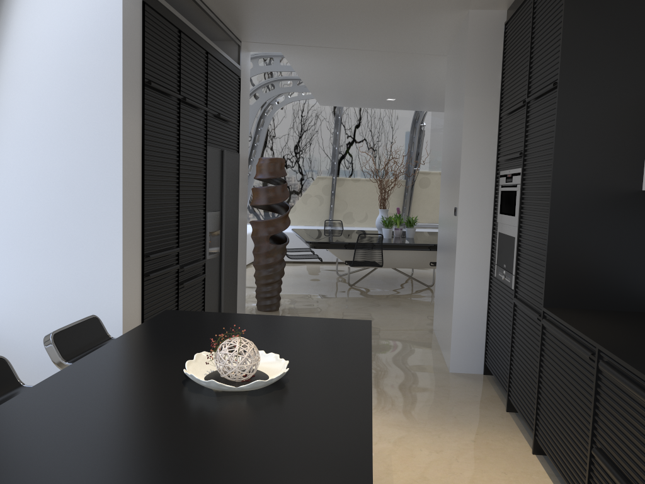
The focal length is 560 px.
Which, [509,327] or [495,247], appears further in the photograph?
[495,247]

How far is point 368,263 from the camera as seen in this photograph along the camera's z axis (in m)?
7.59

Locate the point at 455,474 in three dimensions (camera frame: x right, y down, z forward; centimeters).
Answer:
(70, 122, 294)

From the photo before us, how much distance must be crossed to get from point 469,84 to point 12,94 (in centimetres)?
320

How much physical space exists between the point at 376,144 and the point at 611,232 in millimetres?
8301

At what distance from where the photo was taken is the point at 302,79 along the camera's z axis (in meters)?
7.29

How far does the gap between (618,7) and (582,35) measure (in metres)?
0.23

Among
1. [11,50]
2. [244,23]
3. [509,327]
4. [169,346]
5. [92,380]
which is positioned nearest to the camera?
[92,380]

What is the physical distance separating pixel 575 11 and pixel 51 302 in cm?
335

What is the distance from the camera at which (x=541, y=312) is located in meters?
3.16

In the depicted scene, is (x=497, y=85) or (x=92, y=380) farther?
(x=497, y=85)

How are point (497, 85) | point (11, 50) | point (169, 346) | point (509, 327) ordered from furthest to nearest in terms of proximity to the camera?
point (497, 85)
point (509, 327)
point (11, 50)
point (169, 346)

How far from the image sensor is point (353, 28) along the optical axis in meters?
4.94

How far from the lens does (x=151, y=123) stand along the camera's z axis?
3.53 metres

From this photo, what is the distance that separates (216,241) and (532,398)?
295 centimetres

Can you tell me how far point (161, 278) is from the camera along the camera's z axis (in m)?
3.80

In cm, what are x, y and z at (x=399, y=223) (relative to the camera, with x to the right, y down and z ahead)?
(128, -31, 924)

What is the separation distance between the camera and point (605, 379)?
2.29 m

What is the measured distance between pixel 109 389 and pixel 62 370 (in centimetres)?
27

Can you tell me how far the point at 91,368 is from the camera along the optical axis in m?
1.83

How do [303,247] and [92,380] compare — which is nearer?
[92,380]

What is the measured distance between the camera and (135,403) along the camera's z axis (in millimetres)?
1559

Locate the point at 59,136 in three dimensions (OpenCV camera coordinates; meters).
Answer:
(-1.50, -0.60, 3.19)
